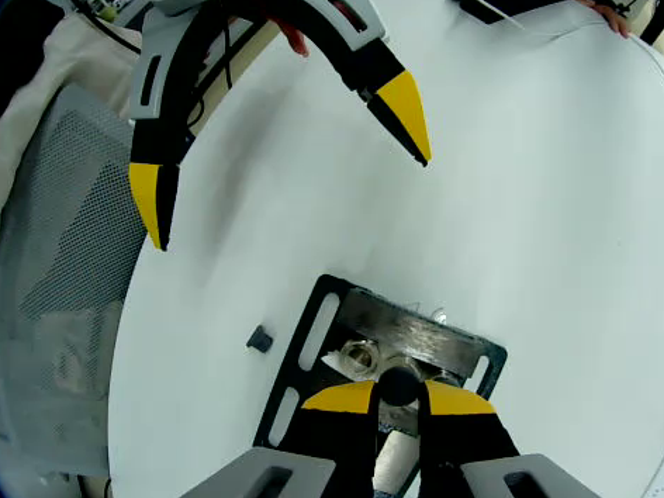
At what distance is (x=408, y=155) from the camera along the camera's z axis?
0.680 feet

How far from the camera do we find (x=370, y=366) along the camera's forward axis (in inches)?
5.47

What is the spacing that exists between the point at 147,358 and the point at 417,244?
0.841ft

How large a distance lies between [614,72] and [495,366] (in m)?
0.354

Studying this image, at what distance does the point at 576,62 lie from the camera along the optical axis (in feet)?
0.627

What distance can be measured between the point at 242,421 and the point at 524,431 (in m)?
0.204

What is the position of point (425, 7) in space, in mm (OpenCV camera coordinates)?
(90, -275, 245)

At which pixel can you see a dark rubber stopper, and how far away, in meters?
(400, 386), 0.116 meters

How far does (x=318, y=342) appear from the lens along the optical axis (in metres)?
0.193

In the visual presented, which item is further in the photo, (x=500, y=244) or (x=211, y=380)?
(x=211, y=380)

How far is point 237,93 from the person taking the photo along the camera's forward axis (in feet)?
0.863

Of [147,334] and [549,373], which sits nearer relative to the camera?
[549,373]

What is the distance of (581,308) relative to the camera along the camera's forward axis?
153 millimetres

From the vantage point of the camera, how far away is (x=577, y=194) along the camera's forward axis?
17.0 cm

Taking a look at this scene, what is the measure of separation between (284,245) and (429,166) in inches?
4.69

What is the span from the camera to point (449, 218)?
0.190 m

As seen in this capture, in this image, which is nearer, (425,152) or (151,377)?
(425,152)

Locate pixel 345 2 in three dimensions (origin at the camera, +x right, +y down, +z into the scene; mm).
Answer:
(-1, -117, 107)
